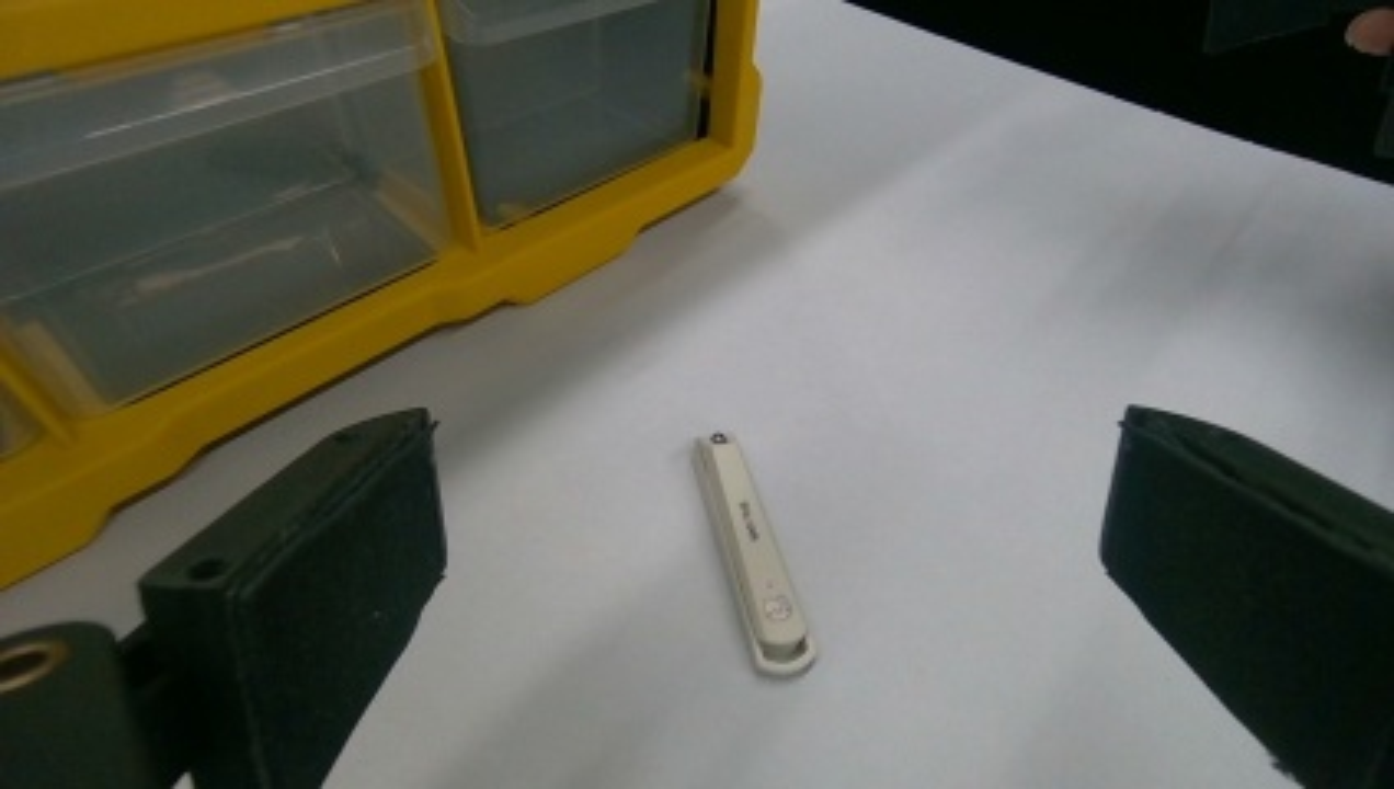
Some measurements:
What distance separates the stick @ column 751, row 553 from the camera?
[A] 3.4 in [B] 7.3 in
[B]

Width across the stick @ column 751, row 553, please.
[A] 1.2 in [B] 0.6 in
[B]

Work out how long the stick @ column 751, row 553 is.
[A] 2.7 in [B] 1.4 in
[A]

